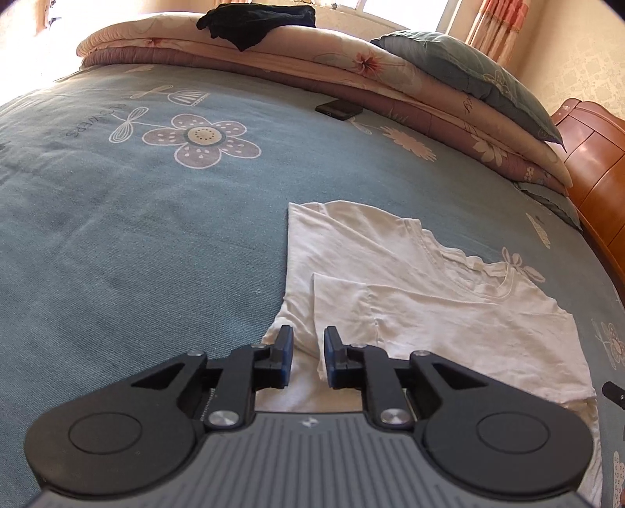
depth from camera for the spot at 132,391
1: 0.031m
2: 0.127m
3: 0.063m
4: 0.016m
3
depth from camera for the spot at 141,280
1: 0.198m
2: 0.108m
1
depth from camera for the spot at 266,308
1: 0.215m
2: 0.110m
1
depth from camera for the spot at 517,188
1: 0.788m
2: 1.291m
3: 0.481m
1
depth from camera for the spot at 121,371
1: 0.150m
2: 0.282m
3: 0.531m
1
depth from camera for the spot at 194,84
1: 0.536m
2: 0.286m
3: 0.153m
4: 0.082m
1
